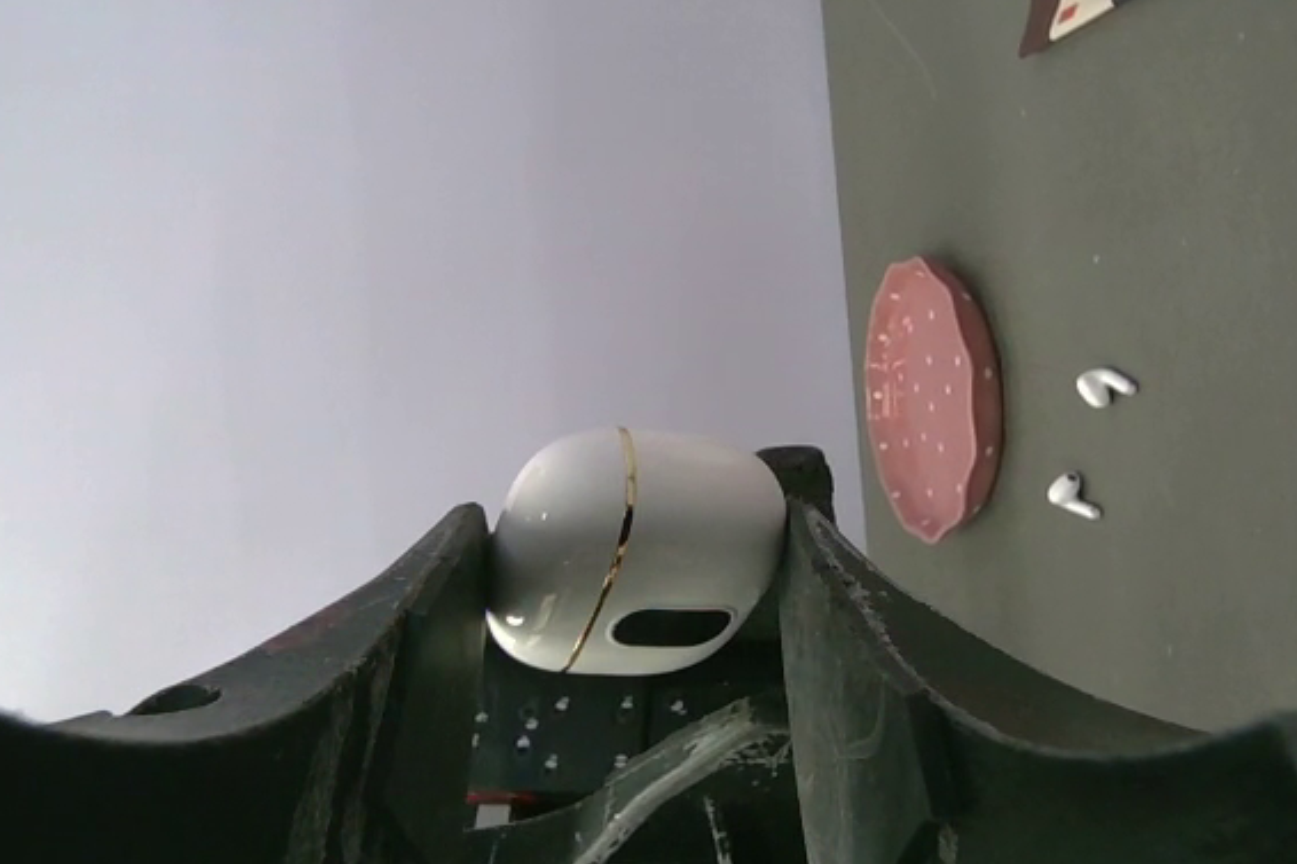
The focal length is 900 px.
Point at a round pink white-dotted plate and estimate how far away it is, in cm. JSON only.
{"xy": [931, 374], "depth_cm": 62.2}
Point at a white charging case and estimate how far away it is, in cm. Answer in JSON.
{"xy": [635, 542], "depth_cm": 13.1}
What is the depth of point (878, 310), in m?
0.687
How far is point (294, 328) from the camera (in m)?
0.842
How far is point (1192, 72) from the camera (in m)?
0.359
